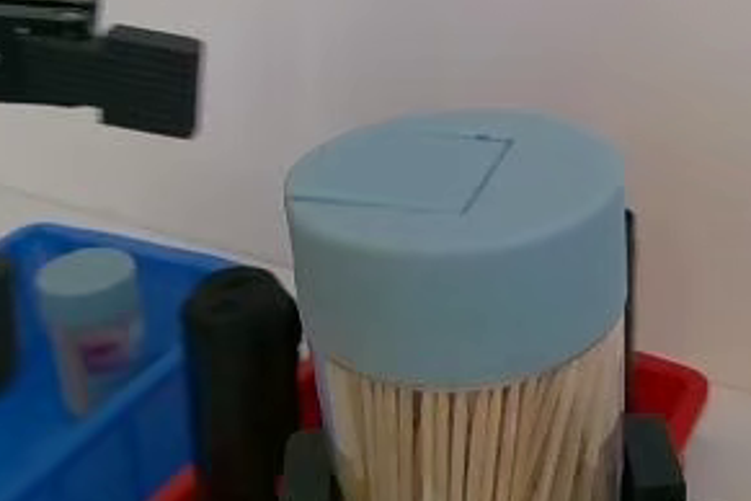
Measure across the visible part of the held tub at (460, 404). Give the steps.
Physical size ≈ 4.2 cm
Opposite edges: (321, 402), (625, 381)
Size in pixels = √((625 − 321)² + (402 − 381)²) = 305 px
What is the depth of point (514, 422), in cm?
12.7
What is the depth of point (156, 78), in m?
0.198
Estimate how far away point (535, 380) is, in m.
0.126
